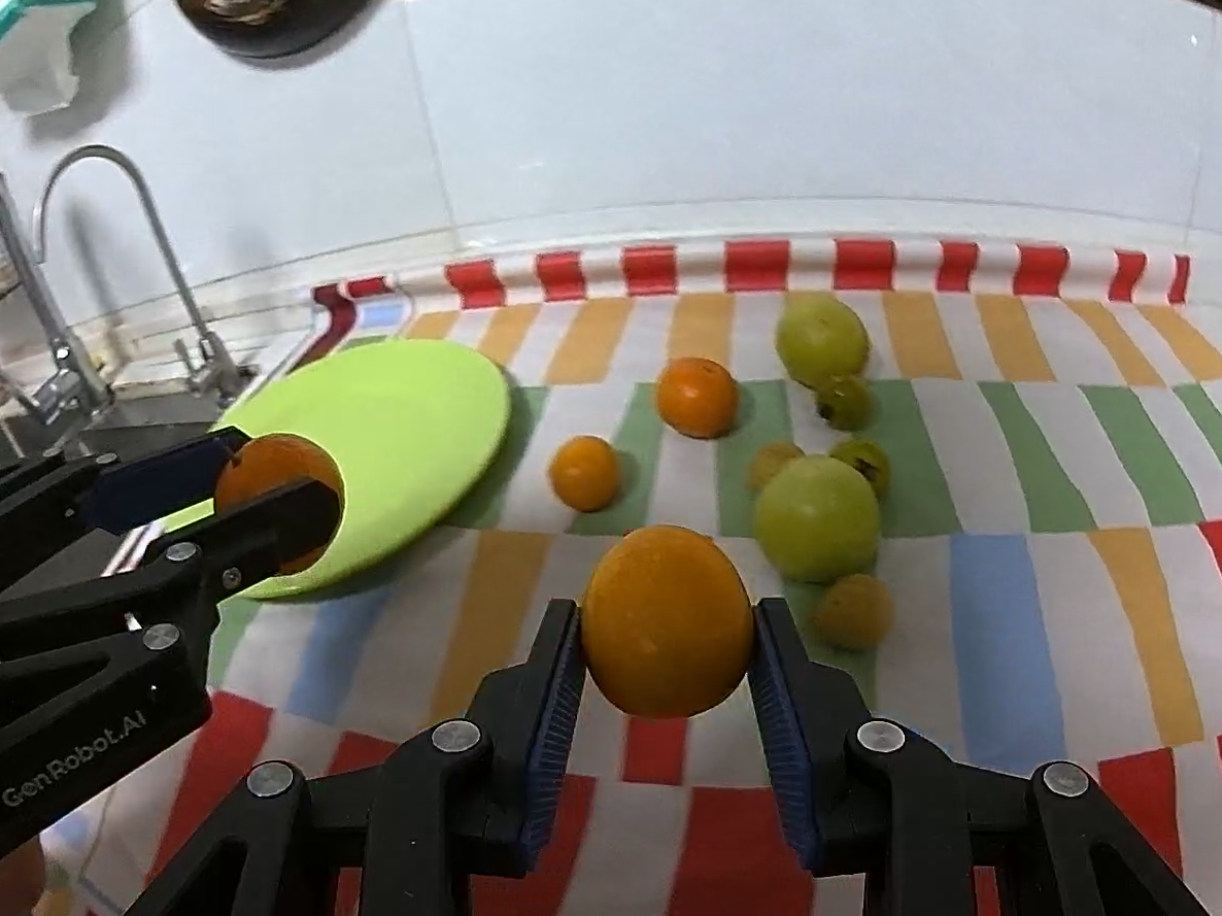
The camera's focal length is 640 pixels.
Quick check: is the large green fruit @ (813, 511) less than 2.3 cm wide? No.
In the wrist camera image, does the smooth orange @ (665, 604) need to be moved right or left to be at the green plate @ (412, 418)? Left.
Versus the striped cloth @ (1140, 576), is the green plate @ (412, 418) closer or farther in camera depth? Farther.
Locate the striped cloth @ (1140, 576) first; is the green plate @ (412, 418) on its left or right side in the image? Left.
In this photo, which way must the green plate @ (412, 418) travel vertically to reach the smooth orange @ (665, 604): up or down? Down.
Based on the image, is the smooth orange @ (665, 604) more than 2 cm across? Yes.
